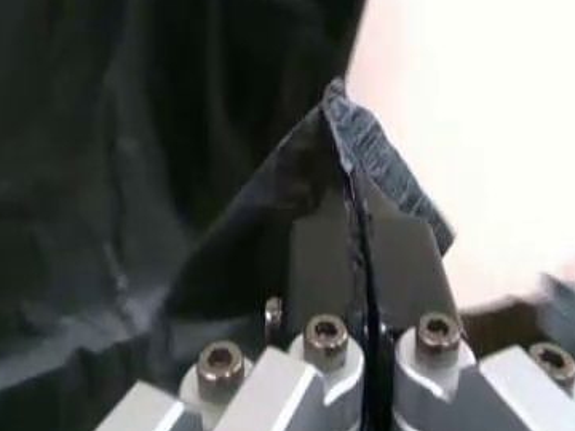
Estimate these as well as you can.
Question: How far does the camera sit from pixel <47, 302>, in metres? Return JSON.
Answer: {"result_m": 0.311}

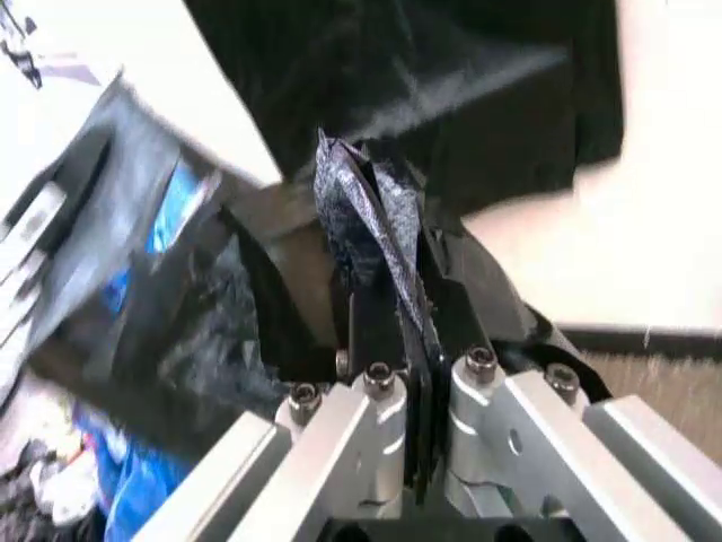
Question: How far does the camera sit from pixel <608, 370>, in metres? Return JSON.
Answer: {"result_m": 0.583}

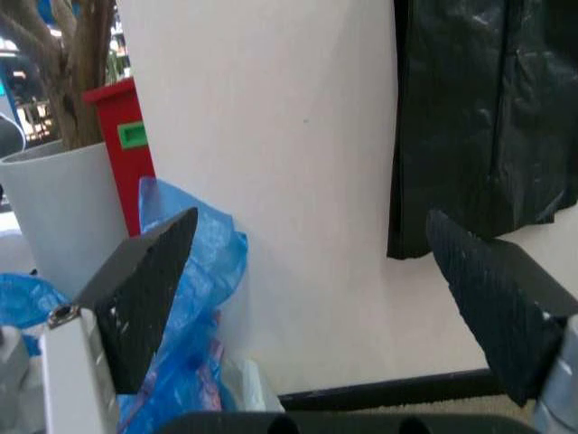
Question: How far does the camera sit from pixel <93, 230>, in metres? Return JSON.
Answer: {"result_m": 0.727}

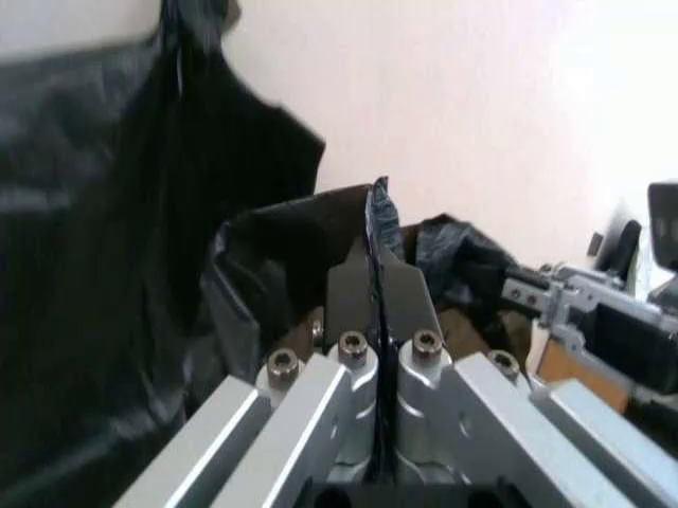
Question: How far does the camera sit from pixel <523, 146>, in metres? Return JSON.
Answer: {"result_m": 0.905}

